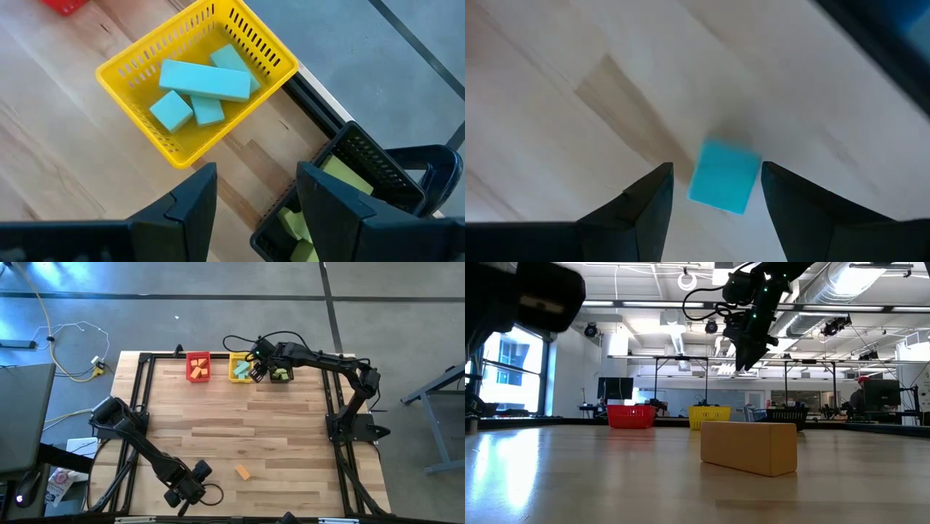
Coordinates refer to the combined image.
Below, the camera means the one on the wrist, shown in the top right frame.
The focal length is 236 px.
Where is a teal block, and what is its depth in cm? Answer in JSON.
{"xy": [724, 177], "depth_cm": 11.6}
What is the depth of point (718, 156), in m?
0.116
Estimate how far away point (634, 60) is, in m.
0.148
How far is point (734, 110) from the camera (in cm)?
14.7
